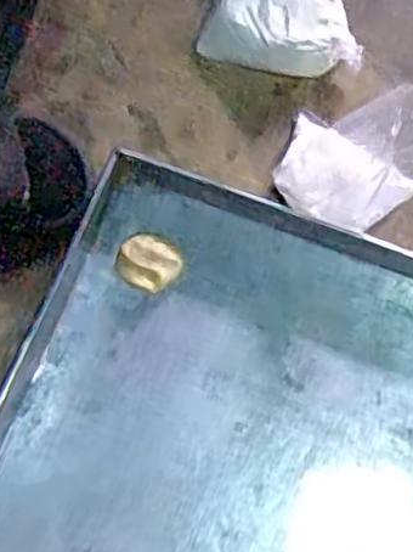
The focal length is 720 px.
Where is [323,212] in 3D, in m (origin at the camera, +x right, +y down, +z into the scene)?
(0.093, -0.051, 0.564)

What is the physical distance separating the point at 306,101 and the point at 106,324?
0.257 metres

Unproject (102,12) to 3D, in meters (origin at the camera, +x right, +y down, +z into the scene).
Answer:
(-0.091, -0.231, 0.631)

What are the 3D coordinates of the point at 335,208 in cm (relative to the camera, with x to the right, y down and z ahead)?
(10.2, -5.3, 55.9)

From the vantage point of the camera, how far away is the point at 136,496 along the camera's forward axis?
591mm

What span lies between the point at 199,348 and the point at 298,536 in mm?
167

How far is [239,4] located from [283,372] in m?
0.312

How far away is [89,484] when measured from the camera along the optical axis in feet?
1.946

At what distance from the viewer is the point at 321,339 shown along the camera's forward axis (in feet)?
1.959

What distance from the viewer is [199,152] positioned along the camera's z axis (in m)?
0.622

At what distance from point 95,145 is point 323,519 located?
356mm

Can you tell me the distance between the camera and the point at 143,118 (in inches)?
24.57

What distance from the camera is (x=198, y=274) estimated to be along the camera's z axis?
60.3 cm

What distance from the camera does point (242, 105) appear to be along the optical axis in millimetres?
636

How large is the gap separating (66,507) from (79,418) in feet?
0.224

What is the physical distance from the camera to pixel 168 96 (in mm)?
631

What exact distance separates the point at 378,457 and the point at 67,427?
25.2cm

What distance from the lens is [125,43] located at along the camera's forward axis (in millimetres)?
632
